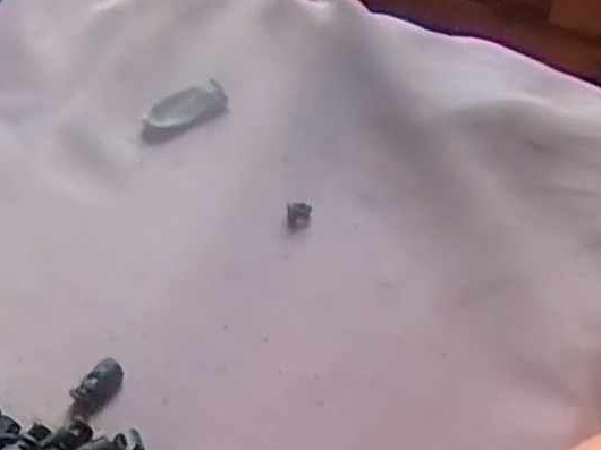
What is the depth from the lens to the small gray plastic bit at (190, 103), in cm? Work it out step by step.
Edges: (144, 123), (225, 92)
Real size across the line of sight ≈ 5.8 cm
Size in the image = √((225 - 144)² + (123 - 92)²) = 87 px
Focal length ≈ 770 px
Depth = focal length × real size / size in the image = 770 × 5.8 / 87 = 51.3 cm
